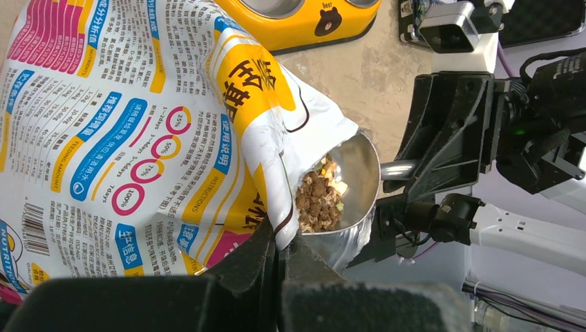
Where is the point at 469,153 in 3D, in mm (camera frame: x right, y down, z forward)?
(159, -14, 273)

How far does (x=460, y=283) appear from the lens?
0.804 metres

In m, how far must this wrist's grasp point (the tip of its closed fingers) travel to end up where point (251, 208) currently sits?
0.017

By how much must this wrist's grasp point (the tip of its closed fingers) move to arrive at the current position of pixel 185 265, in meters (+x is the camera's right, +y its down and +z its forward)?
(-0.056, 0.031, 0.020)

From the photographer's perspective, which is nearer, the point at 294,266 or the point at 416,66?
the point at 294,266

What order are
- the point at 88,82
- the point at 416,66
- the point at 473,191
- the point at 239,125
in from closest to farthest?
the point at 239,125, the point at 88,82, the point at 416,66, the point at 473,191

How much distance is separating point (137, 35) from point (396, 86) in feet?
1.769

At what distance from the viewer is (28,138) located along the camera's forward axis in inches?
7.25

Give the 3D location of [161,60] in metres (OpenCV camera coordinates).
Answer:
(-0.081, -0.064, 0.175)

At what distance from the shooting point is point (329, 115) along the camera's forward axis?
0.187 meters

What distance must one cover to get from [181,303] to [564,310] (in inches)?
36.45

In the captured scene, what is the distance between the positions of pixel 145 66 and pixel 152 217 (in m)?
0.092

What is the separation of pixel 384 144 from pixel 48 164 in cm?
53.6

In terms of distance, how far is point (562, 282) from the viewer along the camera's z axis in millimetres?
669

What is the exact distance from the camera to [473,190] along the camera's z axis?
81.0cm

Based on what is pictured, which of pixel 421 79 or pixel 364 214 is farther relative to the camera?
pixel 421 79

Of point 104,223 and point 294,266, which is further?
point 104,223

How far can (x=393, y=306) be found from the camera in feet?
0.104

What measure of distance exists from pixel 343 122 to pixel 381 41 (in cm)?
47.0

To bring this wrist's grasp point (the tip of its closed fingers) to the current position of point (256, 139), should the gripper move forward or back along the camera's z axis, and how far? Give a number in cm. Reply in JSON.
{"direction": "back", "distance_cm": 2.8}

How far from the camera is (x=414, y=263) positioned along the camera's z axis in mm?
670

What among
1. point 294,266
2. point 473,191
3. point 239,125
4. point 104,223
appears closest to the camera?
point 294,266

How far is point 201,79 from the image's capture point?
0.547 feet

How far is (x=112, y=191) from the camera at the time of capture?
169 mm

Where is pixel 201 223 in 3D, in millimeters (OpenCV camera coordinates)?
(-53, 30, 162)

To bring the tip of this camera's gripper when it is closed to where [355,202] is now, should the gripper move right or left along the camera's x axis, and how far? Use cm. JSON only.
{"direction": "right", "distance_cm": 5.5}

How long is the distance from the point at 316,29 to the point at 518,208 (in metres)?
0.666
